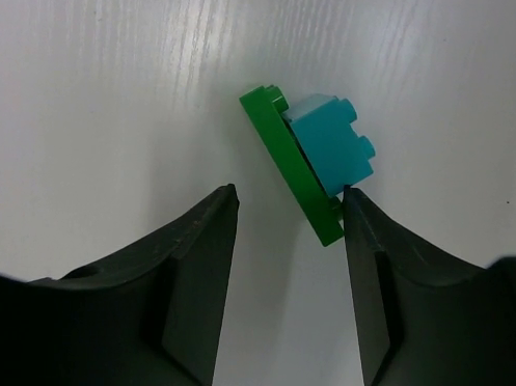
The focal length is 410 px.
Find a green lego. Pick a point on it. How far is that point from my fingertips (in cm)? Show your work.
Where the fingertips would meet: pixel (288, 196), depth ≈ 14.9 cm
Green lego: pixel (263, 104), depth ≈ 14.5 cm
Forward = object depth - fingertip depth = 14.5 - 14.9 = -0.4 cm
Right of the fingertips ≈ -0.9 cm
Down from the fingertips ≈ -3.3 cm
Total distance = √(forward² + right² + down²) = √((-0.4)² + (-0.9)² + (-3.3)²) = 3.4 cm
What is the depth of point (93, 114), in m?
0.158
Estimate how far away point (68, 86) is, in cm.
15.5
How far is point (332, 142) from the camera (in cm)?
14.4
